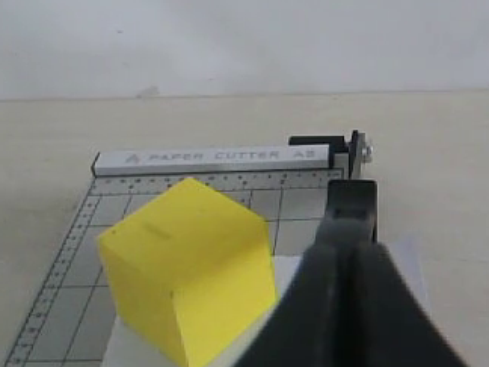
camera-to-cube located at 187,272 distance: 13.9 inches.
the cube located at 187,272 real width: 3.6 inches.
